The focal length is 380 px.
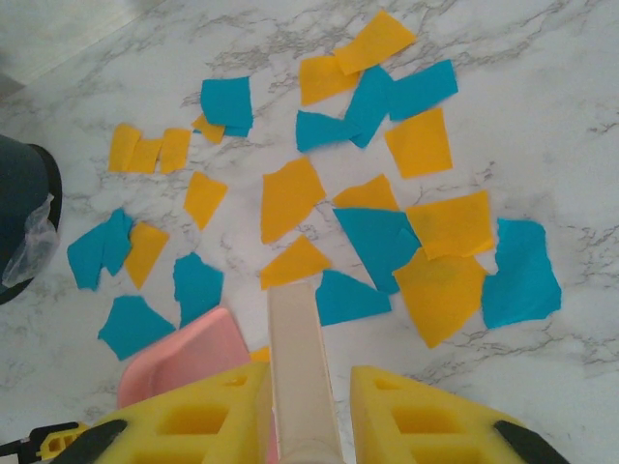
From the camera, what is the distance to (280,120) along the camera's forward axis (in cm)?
37.3

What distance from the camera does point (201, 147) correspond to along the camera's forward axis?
1.341 ft

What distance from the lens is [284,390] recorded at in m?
0.082

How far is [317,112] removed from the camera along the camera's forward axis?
1.170 ft

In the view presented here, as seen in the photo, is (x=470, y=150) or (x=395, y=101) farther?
(x=395, y=101)

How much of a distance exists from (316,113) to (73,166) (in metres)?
0.349

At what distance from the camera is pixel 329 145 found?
13.54 inches

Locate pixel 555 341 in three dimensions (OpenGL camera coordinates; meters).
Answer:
(0.160, -0.069, -0.244)

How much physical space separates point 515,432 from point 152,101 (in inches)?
19.56

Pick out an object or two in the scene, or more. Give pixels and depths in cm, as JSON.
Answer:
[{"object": "table", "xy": [542, 116], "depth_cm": 27.6}, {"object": "brush", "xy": [293, 338], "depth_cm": 9.1}]

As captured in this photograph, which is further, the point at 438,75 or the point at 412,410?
the point at 438,75

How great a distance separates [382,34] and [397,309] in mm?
246

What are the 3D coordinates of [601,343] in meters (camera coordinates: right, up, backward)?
(0.182, -0.067, -0.234)

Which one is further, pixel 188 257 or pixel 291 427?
pixel 188 257

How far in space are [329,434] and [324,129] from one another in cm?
30.6

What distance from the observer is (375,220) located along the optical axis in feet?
1.019

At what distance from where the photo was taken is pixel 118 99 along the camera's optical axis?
0.488 metres

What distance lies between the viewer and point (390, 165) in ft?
1.038
